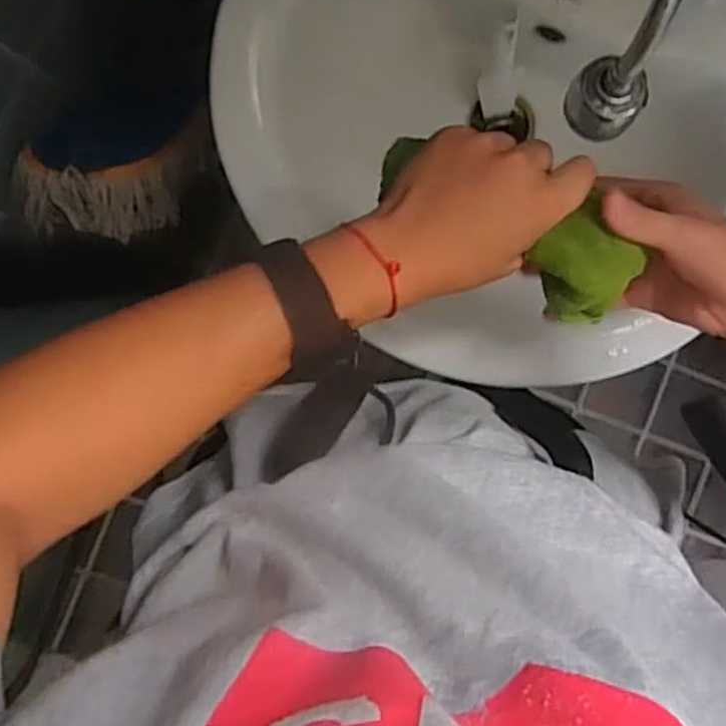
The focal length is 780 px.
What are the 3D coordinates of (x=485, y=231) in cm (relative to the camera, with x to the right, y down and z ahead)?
(6.9, -7.4, 42.2)

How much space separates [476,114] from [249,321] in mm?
468

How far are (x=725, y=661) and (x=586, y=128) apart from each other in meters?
0.343

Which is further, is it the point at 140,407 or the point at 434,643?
the point at 140,407

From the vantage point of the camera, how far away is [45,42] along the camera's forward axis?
745mm

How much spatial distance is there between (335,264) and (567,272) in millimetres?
138

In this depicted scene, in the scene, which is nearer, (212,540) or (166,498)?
(212,540)

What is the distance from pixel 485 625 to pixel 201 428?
0.179 metres

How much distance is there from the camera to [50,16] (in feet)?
2.395

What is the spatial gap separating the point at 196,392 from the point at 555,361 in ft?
1.234

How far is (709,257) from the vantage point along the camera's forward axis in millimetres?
425

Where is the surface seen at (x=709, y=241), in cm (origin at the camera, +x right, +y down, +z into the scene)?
(20.0, -7.0, 42.4)

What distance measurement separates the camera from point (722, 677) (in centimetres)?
29.4

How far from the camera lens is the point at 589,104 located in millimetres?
486

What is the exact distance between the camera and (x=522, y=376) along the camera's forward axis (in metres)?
0.669

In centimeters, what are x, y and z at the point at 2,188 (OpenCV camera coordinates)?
(-35.5, -17.7, 80.7)

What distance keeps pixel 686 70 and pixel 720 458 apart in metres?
0.377

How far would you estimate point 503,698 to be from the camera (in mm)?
256

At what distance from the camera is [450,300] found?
654mm

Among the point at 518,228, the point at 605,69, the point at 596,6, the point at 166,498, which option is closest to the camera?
the point at 518,228

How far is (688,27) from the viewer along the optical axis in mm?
633

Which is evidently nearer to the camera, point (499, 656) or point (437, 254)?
point (499, 656)

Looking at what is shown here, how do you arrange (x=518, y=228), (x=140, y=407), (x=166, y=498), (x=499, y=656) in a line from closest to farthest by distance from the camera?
(x=499, y=656), (x=140, y=407), (x=518, y=228), (x=166, y=498)
